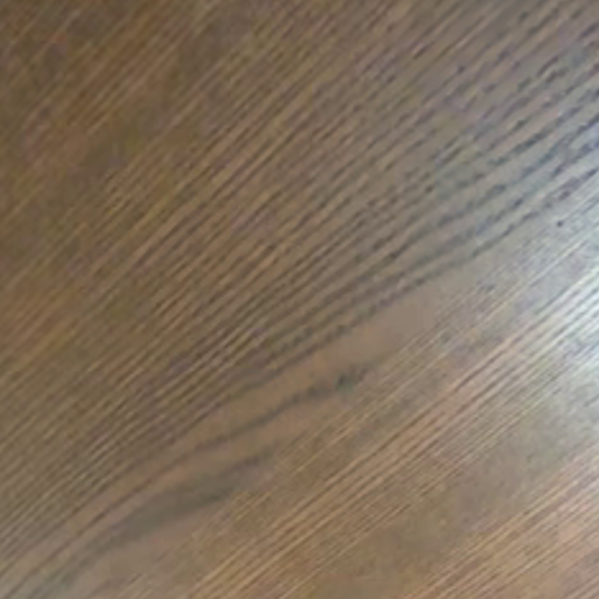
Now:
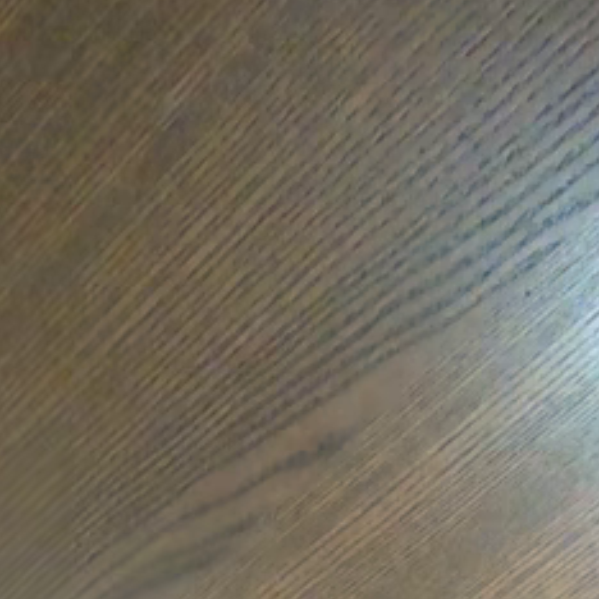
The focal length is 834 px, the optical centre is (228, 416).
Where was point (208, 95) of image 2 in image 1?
out of view
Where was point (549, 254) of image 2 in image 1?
[584, 183]
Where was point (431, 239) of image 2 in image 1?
[465, 162]
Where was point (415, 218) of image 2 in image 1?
[451, 140]
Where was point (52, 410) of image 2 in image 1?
[67, 332]
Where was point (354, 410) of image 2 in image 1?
[378, 341]
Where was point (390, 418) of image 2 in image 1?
[414, 350]
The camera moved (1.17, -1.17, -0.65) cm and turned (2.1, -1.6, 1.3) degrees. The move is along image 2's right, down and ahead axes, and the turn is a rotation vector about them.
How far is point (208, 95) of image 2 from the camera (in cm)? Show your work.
Match in image 1: out of view, so can't triangulate
Estimated depth ≈ 19.9 cm
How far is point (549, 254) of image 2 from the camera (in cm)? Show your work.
Match in image 1: (584, 183)
Lens distortion: small
Corrected for the turn = (584, 183) rotated by (-2.1, 1.6, -1.3) degrees = (603, 205)
Shift in x = 603 − 549 = 54 px
Pixels from centre = 603 − 228 = 375 px
Depth = (focal length × move right − pixels from centre × move ahead) / shift = (834 × 1.17 − 375 × (-0.65)) / 54 = (975.78 − (-243.75)) / 54 = 1219.53 / 54 = 22.6 cm
